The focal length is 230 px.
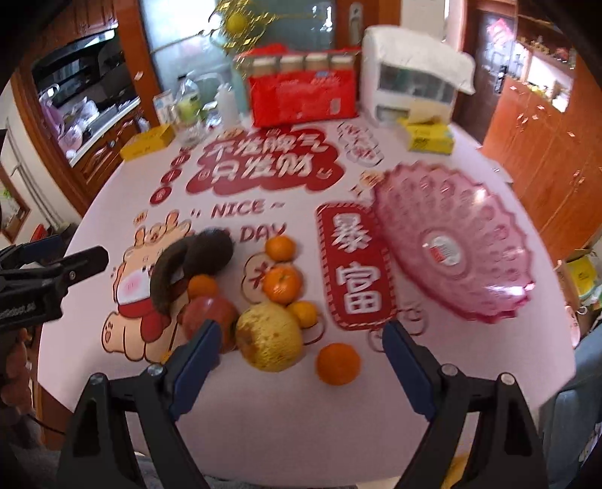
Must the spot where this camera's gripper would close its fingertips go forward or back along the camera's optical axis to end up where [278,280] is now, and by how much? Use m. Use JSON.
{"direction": "forward", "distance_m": 0.129}

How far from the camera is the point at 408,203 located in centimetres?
32.5

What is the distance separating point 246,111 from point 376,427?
0.849m

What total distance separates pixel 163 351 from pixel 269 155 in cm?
42.4

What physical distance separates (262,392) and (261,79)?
611 millimetres

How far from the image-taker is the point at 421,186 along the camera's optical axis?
0.331 m

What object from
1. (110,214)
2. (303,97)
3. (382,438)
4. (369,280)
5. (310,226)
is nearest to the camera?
(382,438)

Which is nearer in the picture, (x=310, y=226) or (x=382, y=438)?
(x=382, y=438)

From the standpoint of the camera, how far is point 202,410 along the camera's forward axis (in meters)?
0.208

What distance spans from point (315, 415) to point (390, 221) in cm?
25.6

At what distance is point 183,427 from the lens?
0.631 feet

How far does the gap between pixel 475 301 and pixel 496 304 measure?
0.101 feet

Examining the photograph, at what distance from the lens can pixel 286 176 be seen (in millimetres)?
416

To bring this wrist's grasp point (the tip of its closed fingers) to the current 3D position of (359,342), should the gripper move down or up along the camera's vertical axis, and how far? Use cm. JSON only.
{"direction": "down", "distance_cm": 6.0}

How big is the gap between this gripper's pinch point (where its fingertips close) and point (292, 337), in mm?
90

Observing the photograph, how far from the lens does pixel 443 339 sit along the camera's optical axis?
0.787 feet

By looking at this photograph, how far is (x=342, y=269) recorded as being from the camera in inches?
11.90

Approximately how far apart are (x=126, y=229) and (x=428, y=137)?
27.54 inches

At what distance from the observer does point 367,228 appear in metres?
0.338

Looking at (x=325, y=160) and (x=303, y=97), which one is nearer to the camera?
(x=325, y=160)

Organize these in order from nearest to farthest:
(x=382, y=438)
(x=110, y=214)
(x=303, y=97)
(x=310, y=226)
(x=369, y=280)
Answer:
(x=382, y=438) < (x=369, y=280) < (x=310, y=226) < (x=110, y=214) < (x=303, y=97)

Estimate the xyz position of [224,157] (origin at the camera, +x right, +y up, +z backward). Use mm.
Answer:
(-178, 232, -471)

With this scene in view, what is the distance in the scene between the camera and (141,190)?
439 millimetres

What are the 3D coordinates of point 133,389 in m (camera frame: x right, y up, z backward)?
(-0.064, -0.049, -0.059)

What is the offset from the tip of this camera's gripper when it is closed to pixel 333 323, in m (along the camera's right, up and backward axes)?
(0.036, -0.040, -0.134)

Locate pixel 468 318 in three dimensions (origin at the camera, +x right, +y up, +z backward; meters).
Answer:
(0.169, -0.060, -0.183)
